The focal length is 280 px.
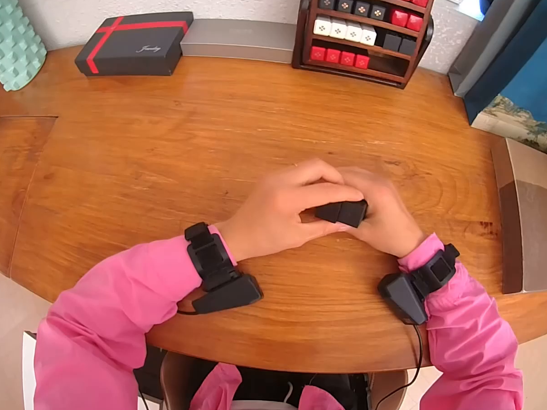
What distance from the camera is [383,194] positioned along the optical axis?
10.73 inches

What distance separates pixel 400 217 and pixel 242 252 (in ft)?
0.553

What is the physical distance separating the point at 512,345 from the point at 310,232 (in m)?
0.314

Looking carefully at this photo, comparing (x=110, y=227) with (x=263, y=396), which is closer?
(x=110, y=227)

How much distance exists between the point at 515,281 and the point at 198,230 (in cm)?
42.4

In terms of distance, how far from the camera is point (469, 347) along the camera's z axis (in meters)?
0.232

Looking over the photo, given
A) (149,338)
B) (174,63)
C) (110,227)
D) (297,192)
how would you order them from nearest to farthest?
(297,192) < (149,338) < (110,227) < (174,63)

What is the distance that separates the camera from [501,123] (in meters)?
0.357

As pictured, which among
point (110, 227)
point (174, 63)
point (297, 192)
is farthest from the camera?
point (174, 63)

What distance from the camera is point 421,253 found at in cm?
27.1

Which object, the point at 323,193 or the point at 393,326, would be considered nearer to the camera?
the point at 323,193

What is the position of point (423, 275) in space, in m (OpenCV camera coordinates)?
(0.166, 0.082, 0.272)

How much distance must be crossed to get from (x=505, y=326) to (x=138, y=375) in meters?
0.656

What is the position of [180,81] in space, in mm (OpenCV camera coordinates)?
(-149, -191, 391)

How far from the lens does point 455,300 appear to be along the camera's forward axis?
9.83 inches

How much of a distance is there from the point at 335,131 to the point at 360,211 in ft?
0.467

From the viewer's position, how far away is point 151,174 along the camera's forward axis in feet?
1.113

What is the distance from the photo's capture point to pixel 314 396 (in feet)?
1.258

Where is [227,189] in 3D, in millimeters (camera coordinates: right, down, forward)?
(-56, -18, 338)

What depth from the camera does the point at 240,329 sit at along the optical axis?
0.289 metres

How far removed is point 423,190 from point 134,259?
0.364 m

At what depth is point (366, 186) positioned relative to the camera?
274 mm

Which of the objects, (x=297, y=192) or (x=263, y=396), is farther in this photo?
(x=263, y=396)
